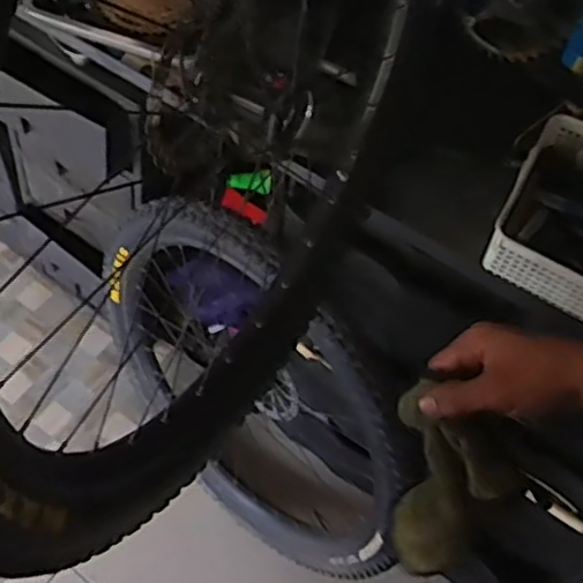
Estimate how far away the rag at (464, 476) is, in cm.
63.4
